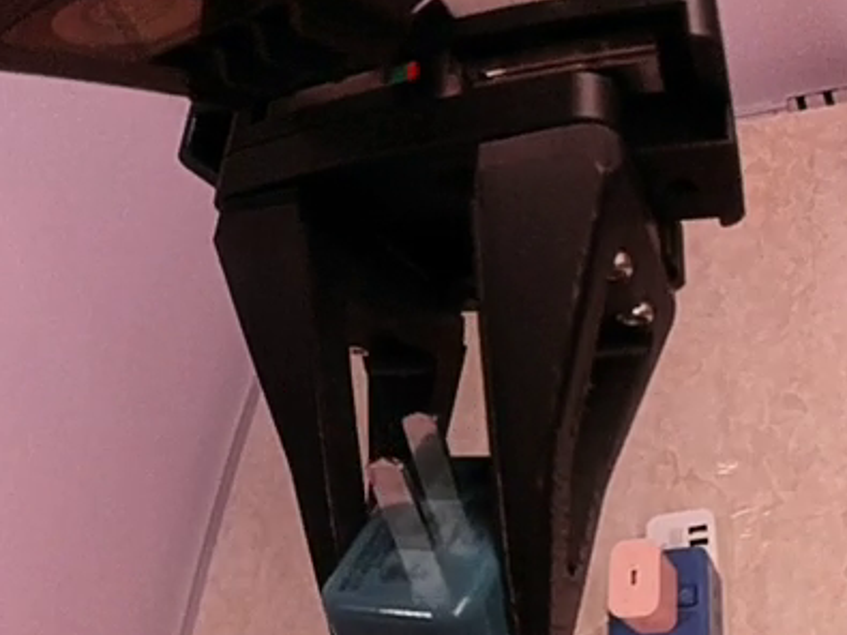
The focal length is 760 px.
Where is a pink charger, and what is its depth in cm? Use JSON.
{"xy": [640, 567], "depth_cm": 38.8}
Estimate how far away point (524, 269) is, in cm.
10.1
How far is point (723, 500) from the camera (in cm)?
52.9
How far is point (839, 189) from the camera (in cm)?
61.3
